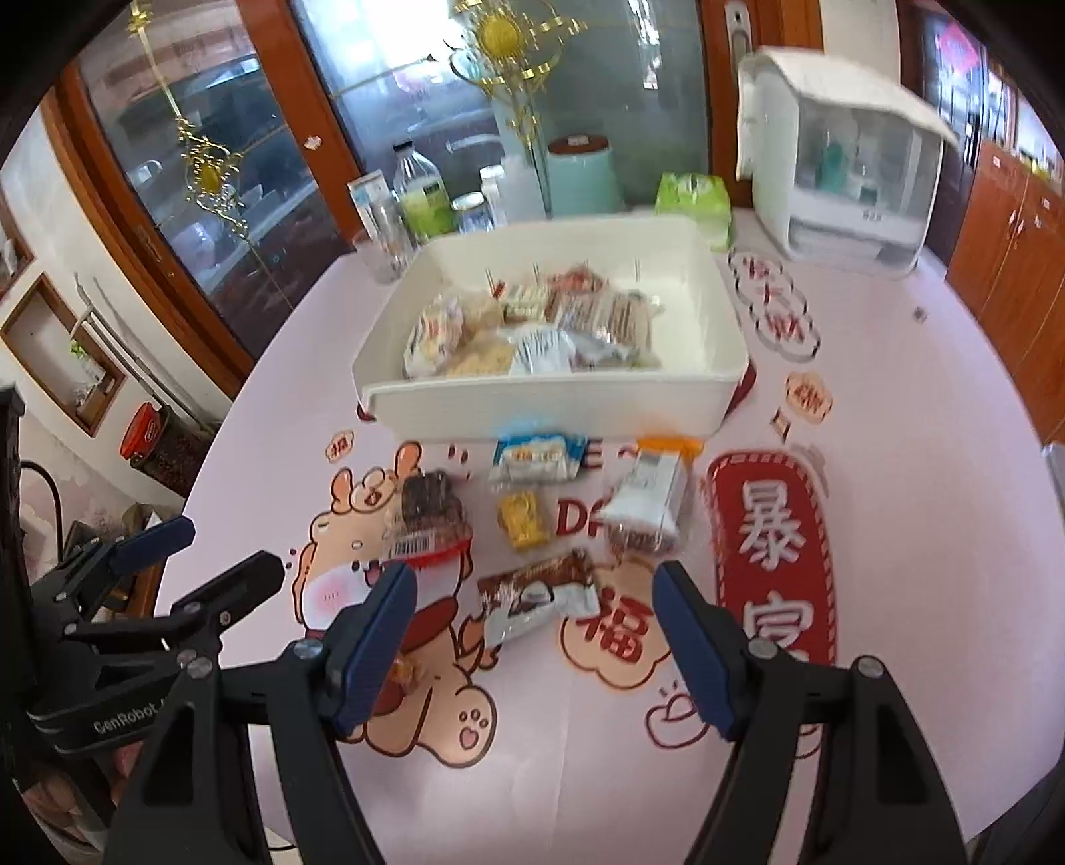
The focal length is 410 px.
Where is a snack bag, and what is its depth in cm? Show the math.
Pixel: (523, 599)
Endpoints: (485, 613), (593, 580)
Size in the image = √((593 − 485)² + (613 − 580)²) = 113 px
True size ≈ 7.8 cm
Distance from the camera = focal length × true size ÷ size in the image = 410 × 7.8 ÷ 113 = 28.3 cm
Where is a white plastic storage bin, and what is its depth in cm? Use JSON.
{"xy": [659, 256], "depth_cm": 40.4}
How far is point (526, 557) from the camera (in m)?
0.293
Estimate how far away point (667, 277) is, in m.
0.424
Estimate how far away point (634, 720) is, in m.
0.217
